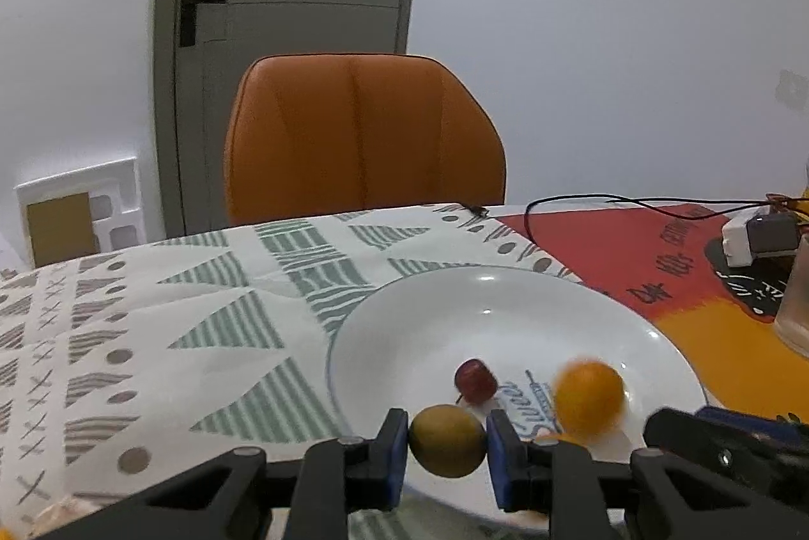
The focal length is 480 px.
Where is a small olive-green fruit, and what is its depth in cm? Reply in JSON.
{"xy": [448, 447], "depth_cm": 12.9}
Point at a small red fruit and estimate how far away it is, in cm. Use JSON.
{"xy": [475, 381], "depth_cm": 25.4}
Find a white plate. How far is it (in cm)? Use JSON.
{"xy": [391, 309], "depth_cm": 28.7}
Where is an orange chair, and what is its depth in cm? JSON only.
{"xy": [359, 137], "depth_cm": 72.1}
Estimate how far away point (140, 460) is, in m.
0.193
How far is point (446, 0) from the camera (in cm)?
129.3
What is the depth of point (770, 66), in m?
0.577
